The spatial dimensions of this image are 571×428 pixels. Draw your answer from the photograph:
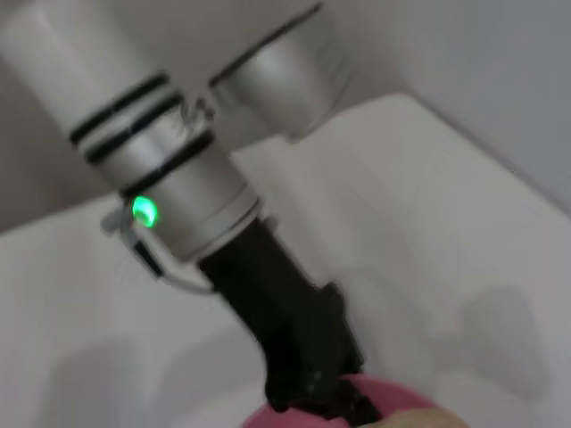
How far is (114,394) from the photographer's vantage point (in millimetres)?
448

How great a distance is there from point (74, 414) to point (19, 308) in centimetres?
15.7

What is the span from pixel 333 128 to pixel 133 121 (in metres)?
0.447

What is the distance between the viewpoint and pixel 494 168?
564 mm

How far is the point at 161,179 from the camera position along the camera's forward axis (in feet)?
0.876

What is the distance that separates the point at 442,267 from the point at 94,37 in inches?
13.53

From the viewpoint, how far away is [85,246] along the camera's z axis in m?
0.597

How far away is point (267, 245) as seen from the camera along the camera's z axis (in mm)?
299

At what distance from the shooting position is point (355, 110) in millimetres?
701

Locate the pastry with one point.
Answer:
(419, 419)

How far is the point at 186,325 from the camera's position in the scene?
0.487m

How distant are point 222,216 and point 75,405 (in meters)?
0.268

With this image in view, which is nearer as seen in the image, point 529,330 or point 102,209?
point 529,330

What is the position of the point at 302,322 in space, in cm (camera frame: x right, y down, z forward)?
(0.6, 6.1, 30.6)

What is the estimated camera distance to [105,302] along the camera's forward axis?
527 mm

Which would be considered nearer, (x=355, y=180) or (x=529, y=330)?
(x=529, y=330)

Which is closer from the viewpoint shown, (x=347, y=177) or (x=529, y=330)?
(x=529, y=330)

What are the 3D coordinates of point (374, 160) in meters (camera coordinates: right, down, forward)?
(0.094, -0.063, 0.615)
